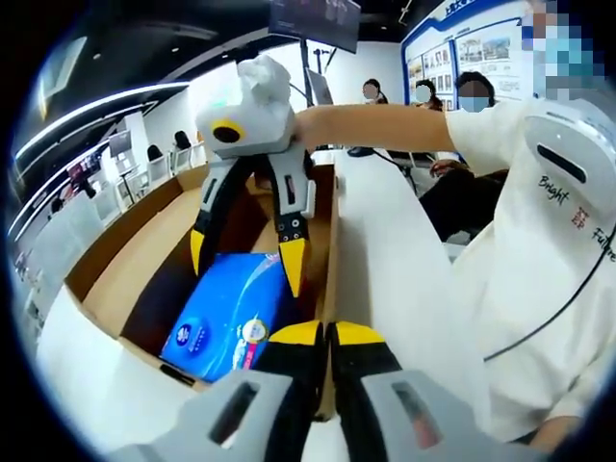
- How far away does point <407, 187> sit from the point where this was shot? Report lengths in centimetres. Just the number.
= 42.9
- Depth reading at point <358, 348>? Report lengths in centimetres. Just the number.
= 8.1
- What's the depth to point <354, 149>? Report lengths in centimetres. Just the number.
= 65.7
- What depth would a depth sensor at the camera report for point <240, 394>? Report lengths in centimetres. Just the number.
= 4.7
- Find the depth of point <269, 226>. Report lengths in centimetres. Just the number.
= 33.5
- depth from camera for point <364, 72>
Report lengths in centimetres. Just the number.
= 310.8
